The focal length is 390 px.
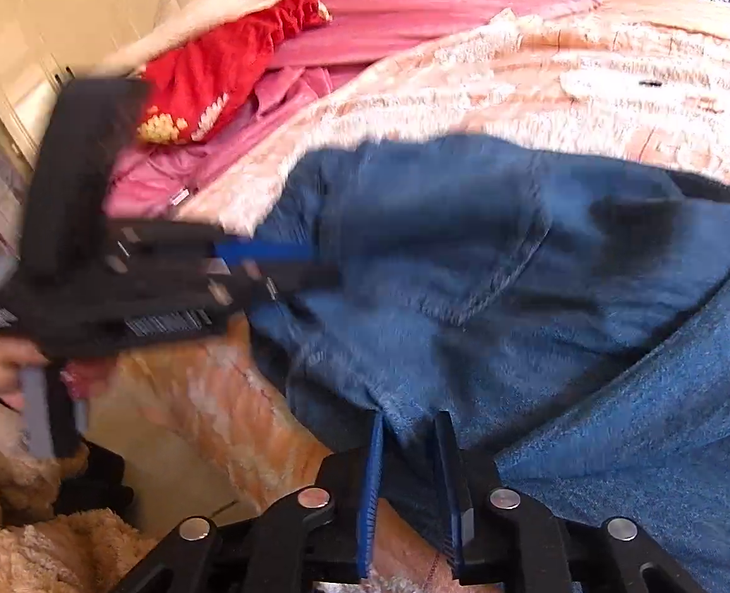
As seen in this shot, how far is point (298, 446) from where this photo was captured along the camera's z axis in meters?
0.18

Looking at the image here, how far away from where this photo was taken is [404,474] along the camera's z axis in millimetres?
125

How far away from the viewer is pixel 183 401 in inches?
10.51

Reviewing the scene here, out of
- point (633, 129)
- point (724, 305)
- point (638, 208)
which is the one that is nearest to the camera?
point (724, 305)

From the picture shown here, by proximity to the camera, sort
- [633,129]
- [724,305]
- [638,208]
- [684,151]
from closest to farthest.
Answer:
[724,305] < [638,208] < [684,151] < [633,129]

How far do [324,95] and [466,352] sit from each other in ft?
1.90

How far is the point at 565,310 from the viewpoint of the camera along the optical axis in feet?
0.39

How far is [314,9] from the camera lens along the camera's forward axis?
21.21 inches

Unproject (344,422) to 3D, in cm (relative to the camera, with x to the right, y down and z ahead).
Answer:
(-0.8, 4.8, 14.2)

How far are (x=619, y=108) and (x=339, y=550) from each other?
33.9cm

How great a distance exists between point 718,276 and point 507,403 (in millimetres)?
86

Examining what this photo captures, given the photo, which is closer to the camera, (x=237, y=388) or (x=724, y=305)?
(x=724, y=305)

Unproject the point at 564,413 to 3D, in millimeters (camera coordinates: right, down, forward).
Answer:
(61, 36, 104)

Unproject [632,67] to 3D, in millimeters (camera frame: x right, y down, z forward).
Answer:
(278, -260, 292)

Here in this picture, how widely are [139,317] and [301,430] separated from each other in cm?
9.8

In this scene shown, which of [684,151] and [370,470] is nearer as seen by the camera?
[370,470]

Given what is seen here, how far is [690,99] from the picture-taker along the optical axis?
0.21 m

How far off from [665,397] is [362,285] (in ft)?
0.43

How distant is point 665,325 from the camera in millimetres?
97

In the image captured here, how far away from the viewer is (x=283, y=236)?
0.21 meters

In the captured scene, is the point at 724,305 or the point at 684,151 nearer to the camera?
the point at 724,305

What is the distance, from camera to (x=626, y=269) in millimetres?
106
